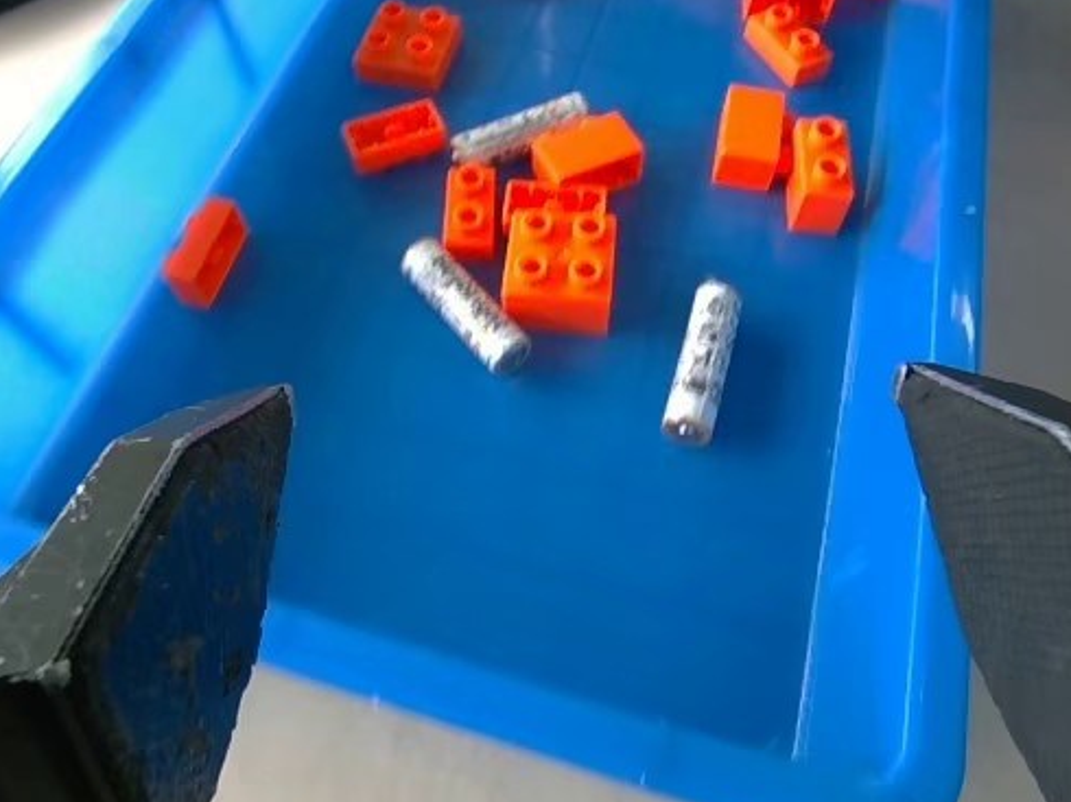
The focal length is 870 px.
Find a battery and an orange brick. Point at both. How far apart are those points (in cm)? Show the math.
Battery: at (492, 337), depth ≈ 23.6 cm
Orange brick: at (560, 254), depth ≈ 24.3 cm
Offset in the image plane ≈ 3.0 cm
Depth offset = 24.3 - 23.6 = 0.7 cm
Total distance = √(offset in the image plane² + depth offset²) = √(3.0² + 0.7²) = 3.1 cm
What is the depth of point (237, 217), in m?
0.263
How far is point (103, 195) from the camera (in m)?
0.238
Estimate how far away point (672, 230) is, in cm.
26.5
